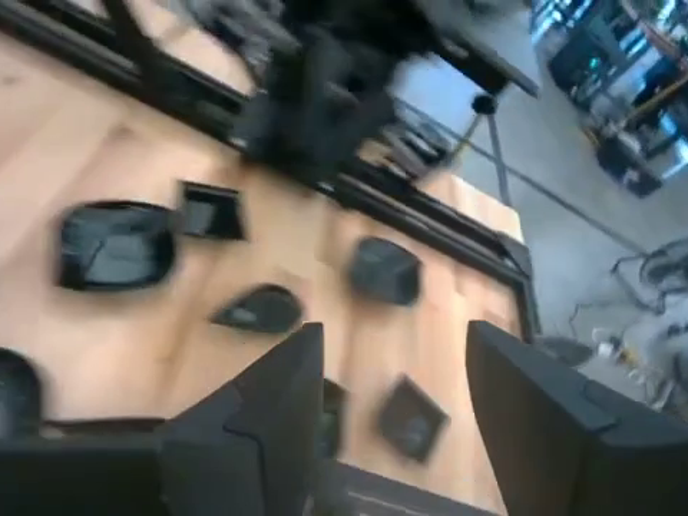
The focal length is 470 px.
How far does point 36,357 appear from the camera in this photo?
31.1 cm

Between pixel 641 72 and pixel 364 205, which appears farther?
pixel 641 72

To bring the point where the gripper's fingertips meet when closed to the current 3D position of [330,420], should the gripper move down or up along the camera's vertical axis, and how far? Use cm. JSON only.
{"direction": "down", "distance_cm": 10.8}

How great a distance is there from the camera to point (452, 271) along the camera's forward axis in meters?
0.59

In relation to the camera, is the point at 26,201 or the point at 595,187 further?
the point at 595,187

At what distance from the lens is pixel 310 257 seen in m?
0.48

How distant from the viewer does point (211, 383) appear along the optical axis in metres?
0.36

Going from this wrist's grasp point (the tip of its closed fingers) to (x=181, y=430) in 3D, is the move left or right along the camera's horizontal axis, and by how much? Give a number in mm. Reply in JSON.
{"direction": "left", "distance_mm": 34}

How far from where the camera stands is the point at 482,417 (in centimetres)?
9.6

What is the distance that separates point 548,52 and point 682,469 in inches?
191.44

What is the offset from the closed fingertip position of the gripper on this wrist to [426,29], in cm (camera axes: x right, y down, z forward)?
(3.9, -16.4, 18.4)

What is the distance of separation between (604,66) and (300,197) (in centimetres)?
436.0

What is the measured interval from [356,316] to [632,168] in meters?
4.09

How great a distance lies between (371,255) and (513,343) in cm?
40.9

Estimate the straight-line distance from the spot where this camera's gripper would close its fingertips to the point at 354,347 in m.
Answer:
0.34

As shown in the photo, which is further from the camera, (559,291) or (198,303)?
(559,291)

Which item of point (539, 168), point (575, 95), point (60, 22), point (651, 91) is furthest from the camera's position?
point (575, 95)

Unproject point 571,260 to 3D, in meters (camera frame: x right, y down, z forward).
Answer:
(1.282, 0.012, 2.580)

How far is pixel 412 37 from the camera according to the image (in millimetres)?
301

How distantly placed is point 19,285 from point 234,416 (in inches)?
13.50

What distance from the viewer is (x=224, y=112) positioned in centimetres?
51.0

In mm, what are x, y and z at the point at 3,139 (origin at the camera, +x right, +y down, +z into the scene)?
(-278, -97, 385)

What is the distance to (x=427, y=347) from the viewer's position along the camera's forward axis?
49.5cm

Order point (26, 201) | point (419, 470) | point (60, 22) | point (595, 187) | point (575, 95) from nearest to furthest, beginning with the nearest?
point (26, 201) → point (419, 470) → point (60, 22) → point (595, 187) → point (575, 95)

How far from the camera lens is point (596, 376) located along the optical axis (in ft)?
6.83

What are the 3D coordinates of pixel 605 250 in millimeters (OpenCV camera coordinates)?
(1654, -49, 2881)

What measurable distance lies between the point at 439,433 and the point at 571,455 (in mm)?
393
